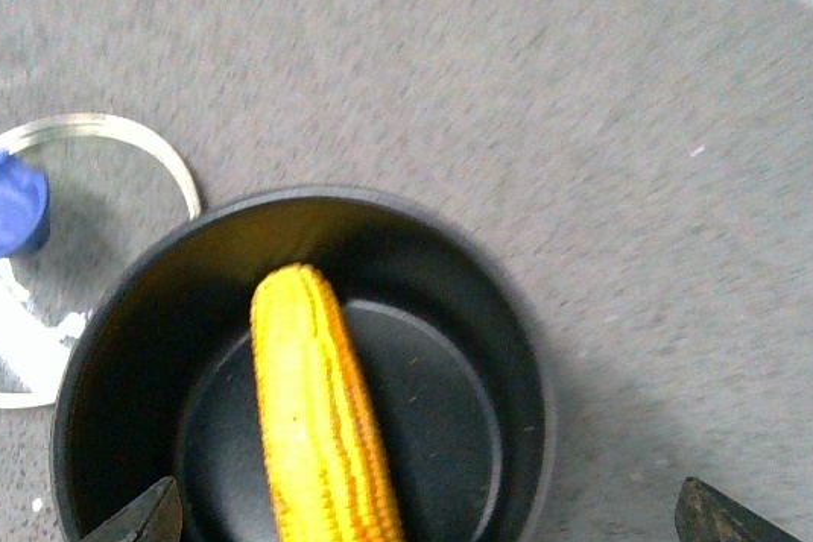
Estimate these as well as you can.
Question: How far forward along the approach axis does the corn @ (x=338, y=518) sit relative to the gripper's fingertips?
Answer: Roughly 8.3 centimeters.

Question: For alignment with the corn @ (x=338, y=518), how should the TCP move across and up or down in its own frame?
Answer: 1.8 centimeters left, then 8.9 centimeters down.

